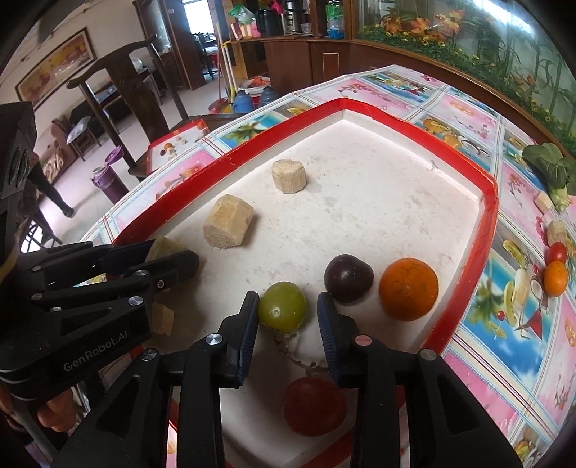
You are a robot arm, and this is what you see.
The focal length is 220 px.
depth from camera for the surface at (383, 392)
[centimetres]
Roughly 4.9 cm.

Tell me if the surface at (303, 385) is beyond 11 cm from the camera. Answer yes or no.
No

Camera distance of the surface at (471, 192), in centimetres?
Depth: 15.6 cm.

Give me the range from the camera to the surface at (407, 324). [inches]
Maybe 4.4 in.

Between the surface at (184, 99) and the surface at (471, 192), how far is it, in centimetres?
Estimated: 337.9 cm.

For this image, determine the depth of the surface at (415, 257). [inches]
Estimated at 5.3 in.

